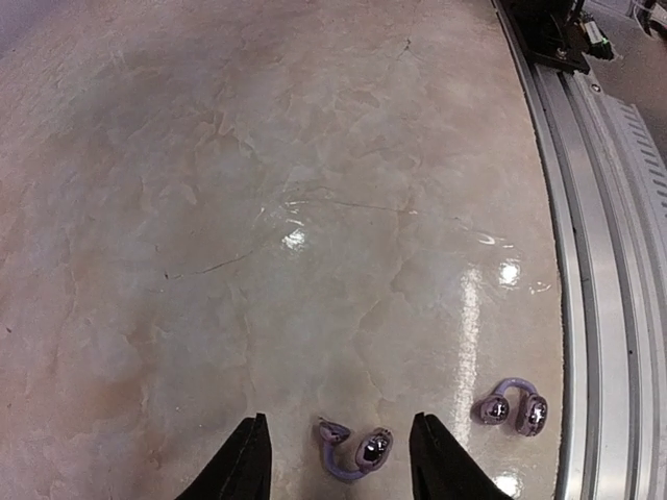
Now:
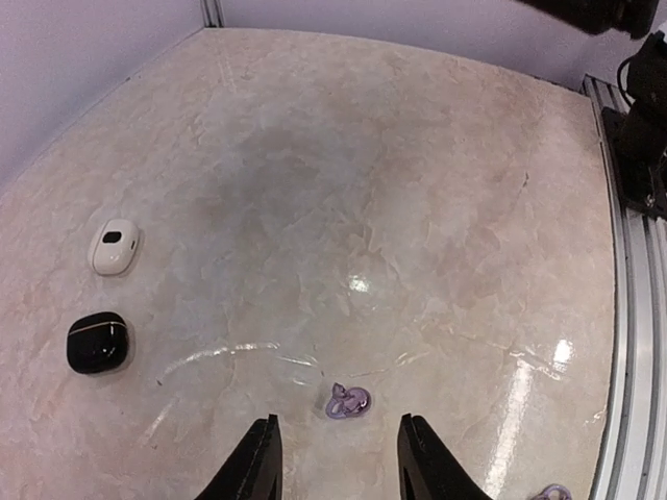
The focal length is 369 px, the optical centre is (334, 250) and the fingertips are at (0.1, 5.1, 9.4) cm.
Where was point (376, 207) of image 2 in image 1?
[229, 93]
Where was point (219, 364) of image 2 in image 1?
[61, 292]
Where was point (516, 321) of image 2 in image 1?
[410, 177]
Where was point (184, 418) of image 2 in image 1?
[31, 364]
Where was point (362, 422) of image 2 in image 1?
[218, 328]
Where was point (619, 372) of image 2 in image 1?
[563, 225]
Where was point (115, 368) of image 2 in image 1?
out of view
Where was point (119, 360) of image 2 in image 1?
out of view
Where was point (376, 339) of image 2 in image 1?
[228, 223]
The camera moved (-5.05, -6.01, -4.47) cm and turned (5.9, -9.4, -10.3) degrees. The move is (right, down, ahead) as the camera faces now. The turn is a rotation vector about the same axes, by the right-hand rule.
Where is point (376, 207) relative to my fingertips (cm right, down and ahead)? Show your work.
In image 1: (229, 93)
Lens distortion: too large to triangulate
Depth by eye ~ 30.6 cm
Right of the camera = (x - centre x) * depth / focal length = (376 - 334) * 30.6 / 369 = 3.5 cm
Down from the camera = (y - centre y) * depth / focal length = (207 - 250) * 30.6 / 369 = -3.6 cm
Offset = (right, down, depth) - fingertips = (3.5, -3.6, 30.6) - (0.1, 5.1, 9.4) = (3.4, -8.7, 21.2) cm
Between the fingers? no
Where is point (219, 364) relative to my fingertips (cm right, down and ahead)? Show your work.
In image 1: (61, 292)
Lens distortion: too large to triangulate
Depth by eye ~ 23.2 cm
Right of the camera ~ -7.7 cm
Down from the camera ~ 7.6 cm
Offset = (right, down, depth) - fingertips = (-7.7, 7.6, 23.2) - (0.1, 5.1, 9.4) = (-7.8, 2.5, 13.8) cm
Between the fingers? no
